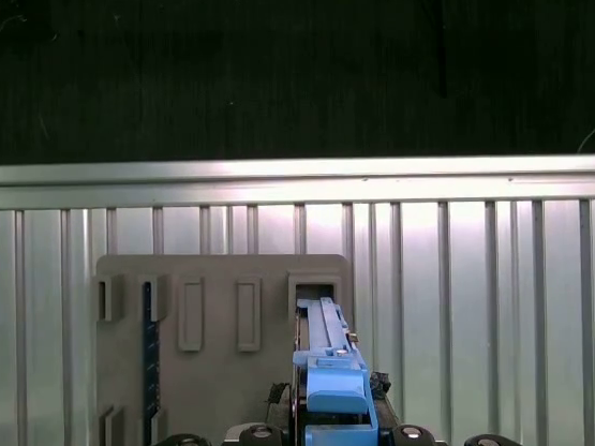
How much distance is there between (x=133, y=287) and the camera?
1.132ft

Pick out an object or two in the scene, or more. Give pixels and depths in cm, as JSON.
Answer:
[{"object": "thin blue strip", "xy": [149, 337], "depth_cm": 32.8}]

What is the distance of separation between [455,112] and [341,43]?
36.7 cm

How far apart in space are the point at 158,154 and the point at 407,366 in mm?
1001

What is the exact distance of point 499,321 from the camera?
1.149 ft

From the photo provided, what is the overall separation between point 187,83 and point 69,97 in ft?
1.101

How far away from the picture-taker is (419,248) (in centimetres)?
35.2

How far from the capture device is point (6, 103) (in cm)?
118.9

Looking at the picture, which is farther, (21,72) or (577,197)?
(21,72)

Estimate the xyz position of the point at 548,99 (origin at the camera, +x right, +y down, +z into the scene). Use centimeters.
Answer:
(69.7, -34.4, 116.1)

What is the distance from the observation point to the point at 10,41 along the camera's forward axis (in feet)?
3.895

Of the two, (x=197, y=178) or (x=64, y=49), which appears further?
(x=64, y=49)

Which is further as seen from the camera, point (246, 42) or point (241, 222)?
point (246, 42)

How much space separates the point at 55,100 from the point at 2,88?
15.5 centimetres

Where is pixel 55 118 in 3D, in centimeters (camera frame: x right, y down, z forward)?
(-68.0, -29.3, 118.5)

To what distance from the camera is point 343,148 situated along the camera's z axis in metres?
1.162

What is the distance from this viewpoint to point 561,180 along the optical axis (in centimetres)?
35.1

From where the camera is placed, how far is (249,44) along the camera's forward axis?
46.32 inches
